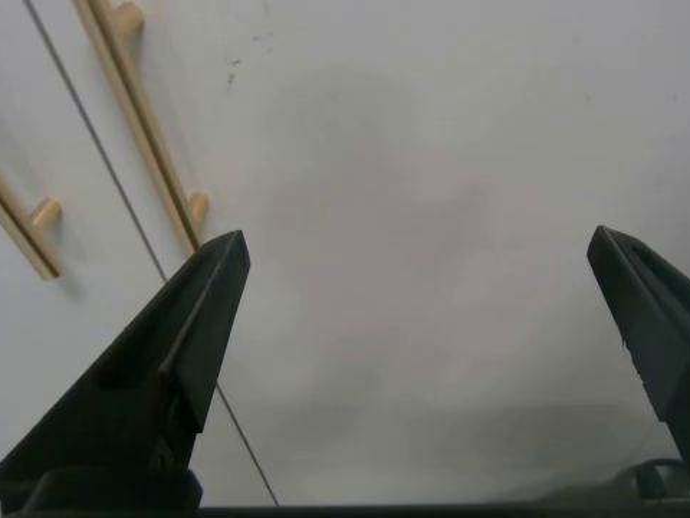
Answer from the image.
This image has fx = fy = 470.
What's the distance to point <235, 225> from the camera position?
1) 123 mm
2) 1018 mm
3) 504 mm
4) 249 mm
4
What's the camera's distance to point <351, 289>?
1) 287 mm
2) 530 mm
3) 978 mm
1
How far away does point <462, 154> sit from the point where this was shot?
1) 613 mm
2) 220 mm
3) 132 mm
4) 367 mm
2
